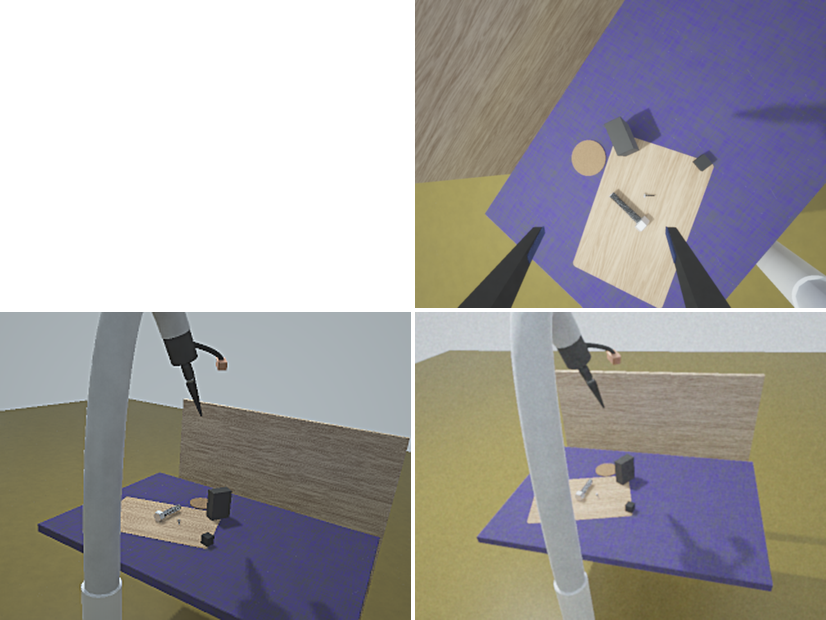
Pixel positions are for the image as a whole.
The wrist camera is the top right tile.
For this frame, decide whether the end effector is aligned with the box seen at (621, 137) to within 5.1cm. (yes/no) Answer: yes
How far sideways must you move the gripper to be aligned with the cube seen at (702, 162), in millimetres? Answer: right 186mm
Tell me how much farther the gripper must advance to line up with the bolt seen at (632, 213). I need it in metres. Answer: 0.290m
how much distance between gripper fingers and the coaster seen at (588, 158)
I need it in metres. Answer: 0.396m
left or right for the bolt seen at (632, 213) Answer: right
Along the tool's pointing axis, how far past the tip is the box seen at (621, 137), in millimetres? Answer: 285mm
